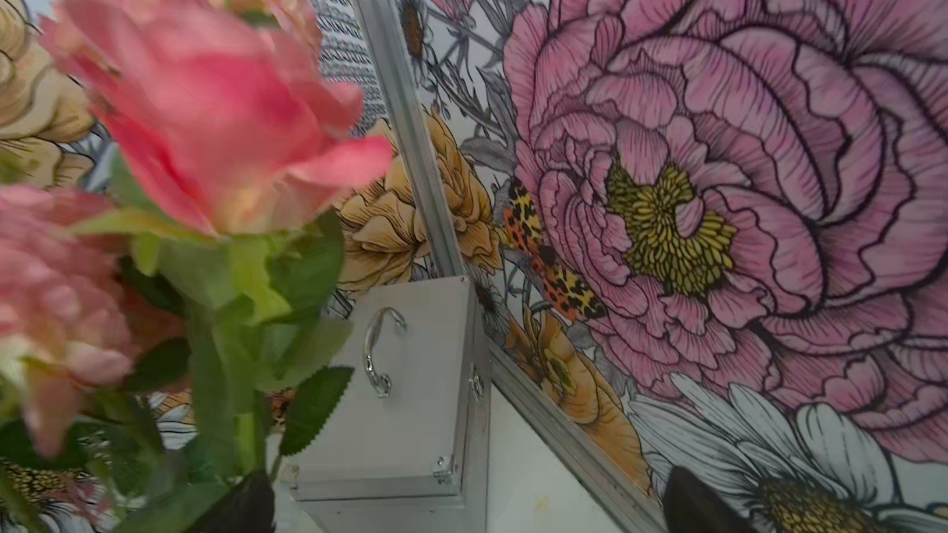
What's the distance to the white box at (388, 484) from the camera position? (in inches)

around 12.9 inches

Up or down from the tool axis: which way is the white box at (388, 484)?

down

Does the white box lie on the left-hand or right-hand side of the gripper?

left

